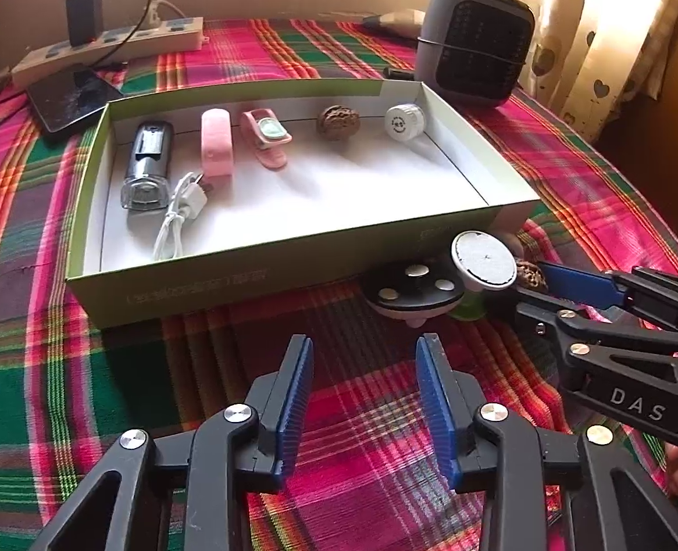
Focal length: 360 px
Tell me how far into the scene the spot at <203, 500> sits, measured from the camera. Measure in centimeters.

Approximately 5.4 cm.

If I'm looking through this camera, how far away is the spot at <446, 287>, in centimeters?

It's about 14.8 cm away.

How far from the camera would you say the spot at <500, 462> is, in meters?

Somewhere near 0.062 m.

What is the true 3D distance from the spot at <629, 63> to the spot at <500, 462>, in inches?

About 39.8 in apart.

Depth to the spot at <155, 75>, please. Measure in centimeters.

It's 27.2 cm away.

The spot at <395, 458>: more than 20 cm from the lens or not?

No

